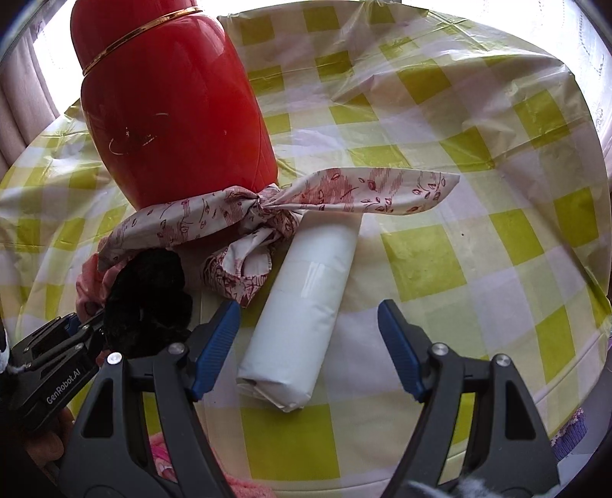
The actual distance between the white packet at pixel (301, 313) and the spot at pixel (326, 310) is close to 0.5 inches.
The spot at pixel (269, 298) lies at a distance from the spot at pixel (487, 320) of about 5.8 inches.
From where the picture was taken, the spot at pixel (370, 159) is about 8.6 inches away.
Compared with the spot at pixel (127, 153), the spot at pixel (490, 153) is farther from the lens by 3.6 inches.
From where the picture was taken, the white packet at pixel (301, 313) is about 4.6 inches away.
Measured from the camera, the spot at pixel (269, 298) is 4.9 inches away.
